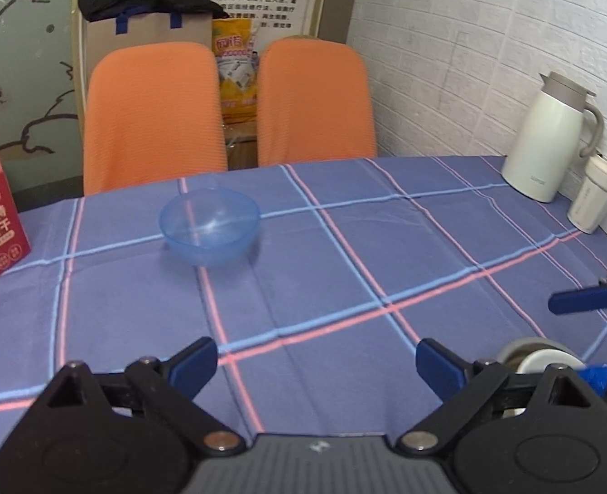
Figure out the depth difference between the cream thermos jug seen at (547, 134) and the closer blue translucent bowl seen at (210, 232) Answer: about 11.6 cm
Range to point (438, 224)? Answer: about 42.9 cm
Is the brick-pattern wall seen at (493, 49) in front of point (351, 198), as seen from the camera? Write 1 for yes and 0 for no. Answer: 0
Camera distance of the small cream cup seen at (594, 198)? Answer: about 44.5 cm
